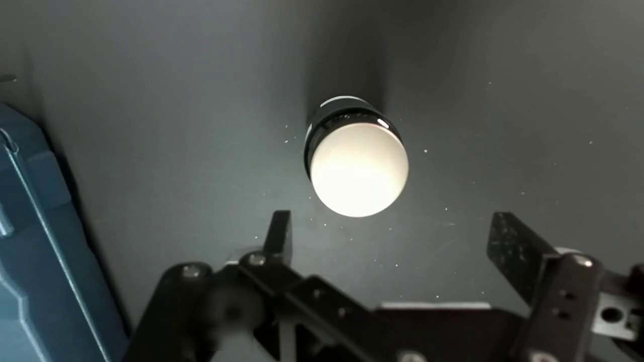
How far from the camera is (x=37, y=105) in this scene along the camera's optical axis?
0.979 feet

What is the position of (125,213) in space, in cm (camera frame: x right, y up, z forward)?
(-17.9, -2.8, 33.1)

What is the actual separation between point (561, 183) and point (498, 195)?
57 mm

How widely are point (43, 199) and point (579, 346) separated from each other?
13.48 inches

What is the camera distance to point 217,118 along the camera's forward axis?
306 mm

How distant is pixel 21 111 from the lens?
0.983ft

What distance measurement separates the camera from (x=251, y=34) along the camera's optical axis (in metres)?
0.285

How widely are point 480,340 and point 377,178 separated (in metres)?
0.121

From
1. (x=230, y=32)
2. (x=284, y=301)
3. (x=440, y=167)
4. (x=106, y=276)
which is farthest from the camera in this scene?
(x=106, y=276)

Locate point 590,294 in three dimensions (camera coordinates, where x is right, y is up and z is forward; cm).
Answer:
(6.6, -2.8, 9.2)

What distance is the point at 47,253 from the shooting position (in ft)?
0.932

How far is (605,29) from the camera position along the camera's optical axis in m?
0.291

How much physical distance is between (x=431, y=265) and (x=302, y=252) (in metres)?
0.125

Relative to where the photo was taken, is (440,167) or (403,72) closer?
(403,72)

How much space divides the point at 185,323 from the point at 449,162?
281 mm

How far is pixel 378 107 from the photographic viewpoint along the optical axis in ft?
1.005

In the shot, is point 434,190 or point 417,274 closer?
point 434,190

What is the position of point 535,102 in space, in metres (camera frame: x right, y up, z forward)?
(0.176, 0.067, 0.309)

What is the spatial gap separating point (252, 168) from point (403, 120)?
0.443 feet

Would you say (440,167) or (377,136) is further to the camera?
(440,167)

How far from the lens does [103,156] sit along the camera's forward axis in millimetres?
313

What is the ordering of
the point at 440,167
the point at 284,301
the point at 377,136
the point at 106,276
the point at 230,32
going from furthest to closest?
1. the point at 106,276
2. the point at 440,167
3. the point at 230,32
4. the point at 377,136
5. the point at 284,301

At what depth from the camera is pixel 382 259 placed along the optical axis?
1.160 ft
